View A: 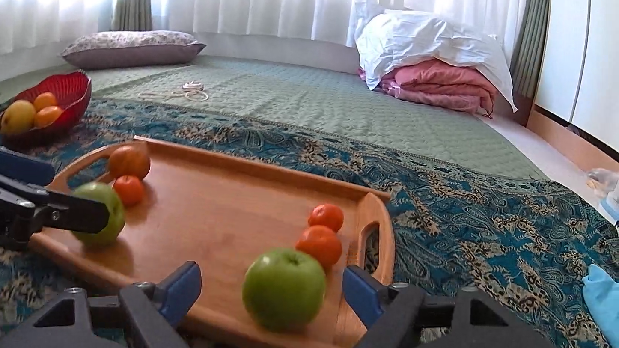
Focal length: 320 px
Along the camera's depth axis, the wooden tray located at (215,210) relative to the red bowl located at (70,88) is closer.
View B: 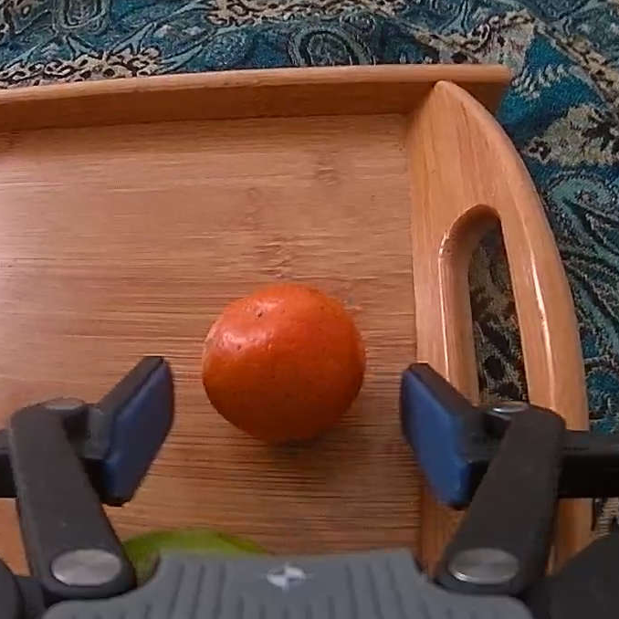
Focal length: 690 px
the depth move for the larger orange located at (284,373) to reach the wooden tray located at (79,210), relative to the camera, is farther
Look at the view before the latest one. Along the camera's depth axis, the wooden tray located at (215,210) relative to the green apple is farther.
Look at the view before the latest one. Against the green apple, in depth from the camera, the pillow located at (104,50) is farther.
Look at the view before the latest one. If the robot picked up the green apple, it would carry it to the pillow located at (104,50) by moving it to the left in the frame.
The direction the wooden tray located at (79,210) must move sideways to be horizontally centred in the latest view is right.
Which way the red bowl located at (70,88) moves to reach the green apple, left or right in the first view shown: right.
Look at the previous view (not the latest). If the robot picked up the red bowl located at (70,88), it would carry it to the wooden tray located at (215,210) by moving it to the right in the frame.
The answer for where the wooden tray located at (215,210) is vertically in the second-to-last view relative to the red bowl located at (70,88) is down.
